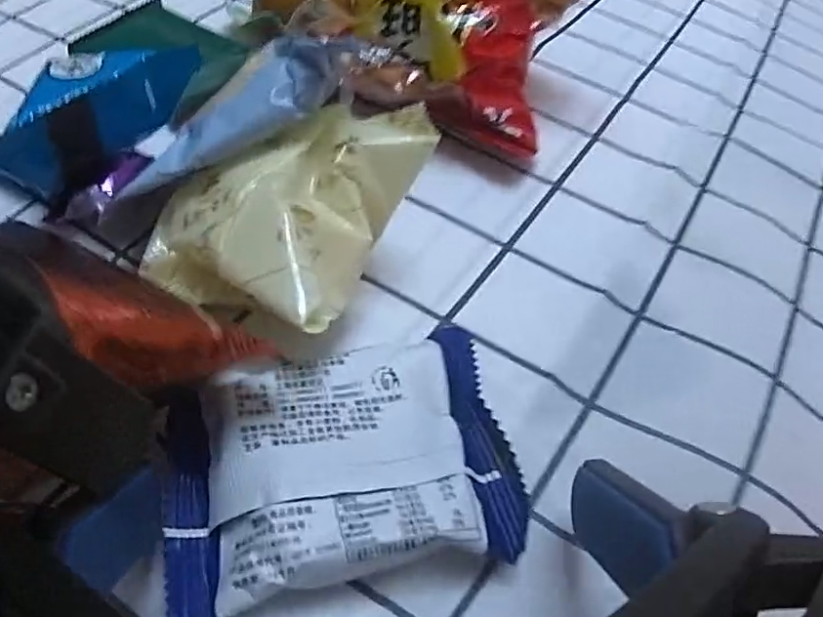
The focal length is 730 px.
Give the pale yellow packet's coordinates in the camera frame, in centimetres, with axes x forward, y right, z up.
(17.2, -2.2, 1.6)
